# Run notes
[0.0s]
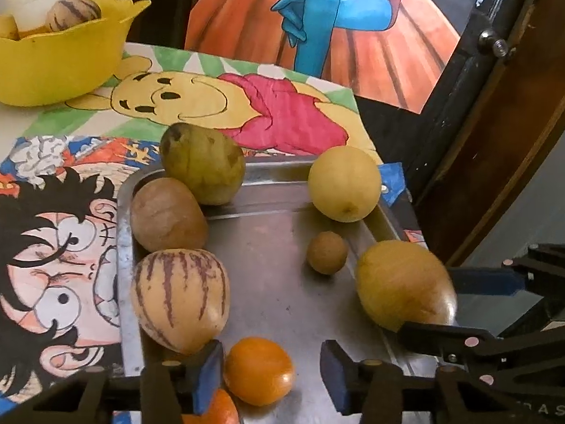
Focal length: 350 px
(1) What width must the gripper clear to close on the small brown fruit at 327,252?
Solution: About 27 mm, judging by the image.
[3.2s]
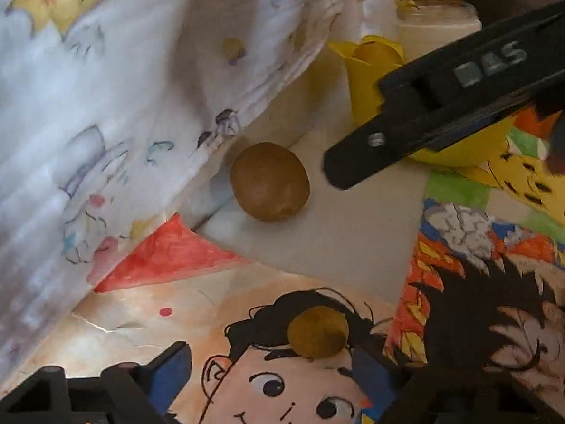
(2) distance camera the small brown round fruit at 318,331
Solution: The small brown round fruit at 318,331 sits about 164 mm away.
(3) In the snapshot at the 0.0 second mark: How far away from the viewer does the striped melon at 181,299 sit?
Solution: Maybe 152 mm.
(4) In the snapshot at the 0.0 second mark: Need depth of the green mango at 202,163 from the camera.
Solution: Estimated at 207 mm.
